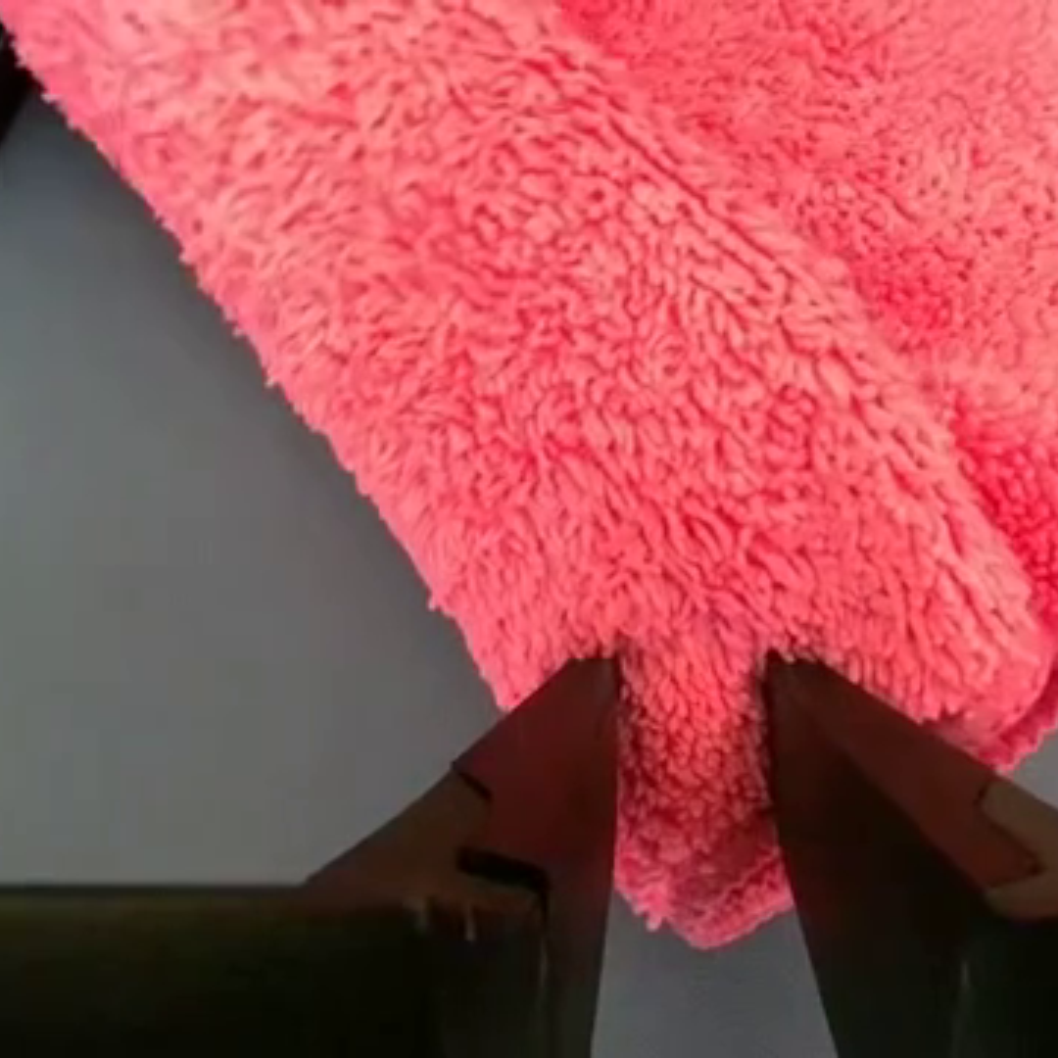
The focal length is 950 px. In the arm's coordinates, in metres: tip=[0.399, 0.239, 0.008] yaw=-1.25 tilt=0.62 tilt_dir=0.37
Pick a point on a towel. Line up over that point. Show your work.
Towel: at (809, 339)
Going straight down, the gripper lands at: (685, 694)
Error right in the image ≈ 0.013 m
Error up in the image ≈ 0.037 m
Image right, in the arm's axes = (cos(yaw), sin(yaw)) = (cos(-1.25), sin(-1.25)) = (0.315, -0.949)
Image up, in the arm's axes = (-sin(yaw), cos(yaw)) = (0.949, 0.315)
Move = error right · image right + error up · image up = 0.013 · (0.315, -0.949) + 0.037 · (0.949, 0.315) = (0.039, -0.001) m
New position = tip + move = (0.399, 0.239) + (0.039, -0.001) = (0.438, 0.238) m
Distance to move = √(0.039² + (-0.001)²) = 0.039 m
Already lined up (within 0.02 m)? 0.039 ≥ 0.02, so no
